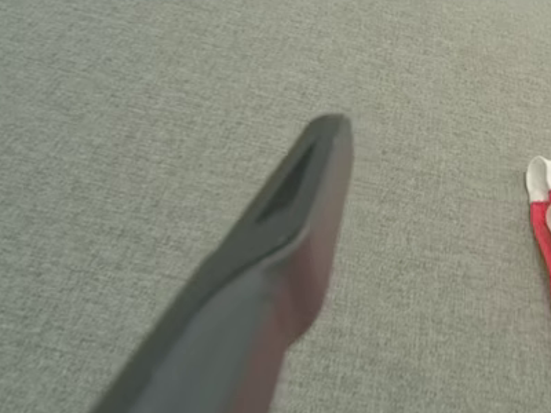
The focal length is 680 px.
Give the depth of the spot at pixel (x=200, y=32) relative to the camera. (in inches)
Somewhere near 11.8 in.
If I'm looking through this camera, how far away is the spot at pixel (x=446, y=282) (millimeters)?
Somewhere near 223 mm.
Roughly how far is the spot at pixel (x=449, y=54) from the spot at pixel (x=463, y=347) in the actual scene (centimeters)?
I'd say 16.0 cm.
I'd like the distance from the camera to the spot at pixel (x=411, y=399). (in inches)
About 7.8 in from the camera.
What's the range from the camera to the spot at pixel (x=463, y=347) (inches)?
Roughly 8.2 in.
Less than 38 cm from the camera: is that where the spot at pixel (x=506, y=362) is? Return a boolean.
True
